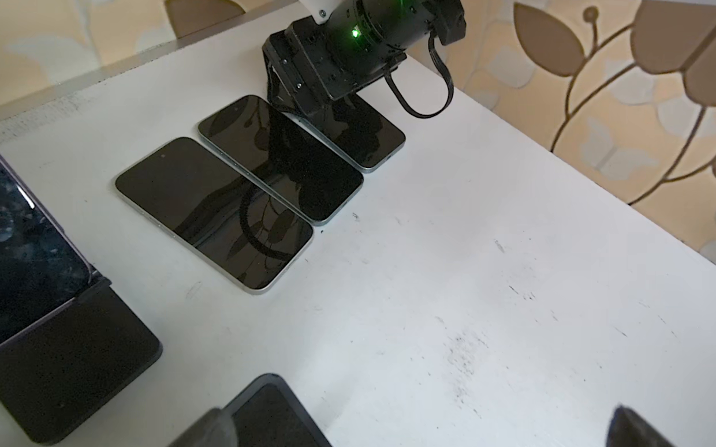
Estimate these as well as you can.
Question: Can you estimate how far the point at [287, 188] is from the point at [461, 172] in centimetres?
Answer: 18.3 cm

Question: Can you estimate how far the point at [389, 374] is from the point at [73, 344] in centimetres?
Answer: 20.1 cm

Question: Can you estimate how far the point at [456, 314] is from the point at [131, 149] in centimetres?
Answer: 30.8 cm

